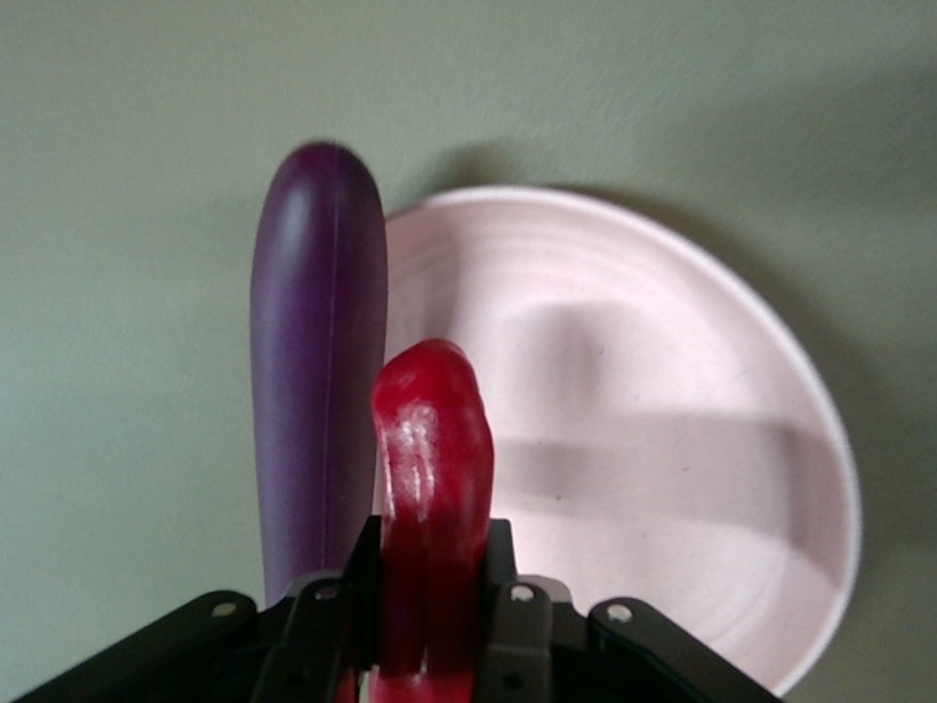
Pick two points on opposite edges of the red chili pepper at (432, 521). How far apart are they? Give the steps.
True size ≈ 2.5 cm
Edges: (381, 521), (489, 521)
Apparent size = 489 − 381 = 108 px
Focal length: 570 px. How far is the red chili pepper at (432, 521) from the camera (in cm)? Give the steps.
Depth = focal length × true size ÷ apparent size = 570 × 2.5 ÷ 108 = 13.2 cm
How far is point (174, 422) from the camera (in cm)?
28.9
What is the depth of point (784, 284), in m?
0.156
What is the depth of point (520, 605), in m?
0.113
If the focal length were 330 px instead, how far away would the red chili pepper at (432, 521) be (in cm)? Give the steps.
Depth = focal length × true size ÷ apparent size = 330 × 2.5 ÷ 108 = 7.6 cm
